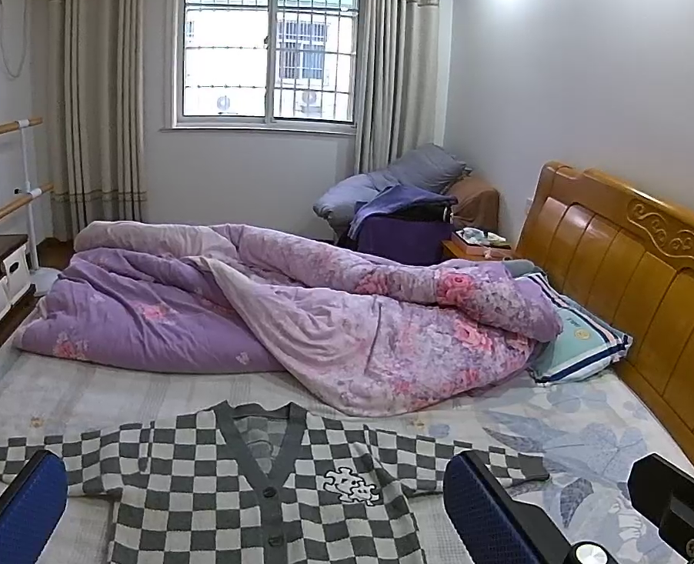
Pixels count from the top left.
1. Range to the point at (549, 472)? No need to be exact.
Around 3 feet.
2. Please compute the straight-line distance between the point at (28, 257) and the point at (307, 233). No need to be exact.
Around 7 feet.
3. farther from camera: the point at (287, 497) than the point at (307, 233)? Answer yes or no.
No.
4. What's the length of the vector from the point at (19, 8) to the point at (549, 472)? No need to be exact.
Around 13 feet.
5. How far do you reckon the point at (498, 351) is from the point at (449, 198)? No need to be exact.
Around 5 feet.
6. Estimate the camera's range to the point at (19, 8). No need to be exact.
Around 8 feet.
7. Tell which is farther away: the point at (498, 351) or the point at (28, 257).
The point at (28, 257).
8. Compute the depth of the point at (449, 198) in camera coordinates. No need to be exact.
Around 9 feet.
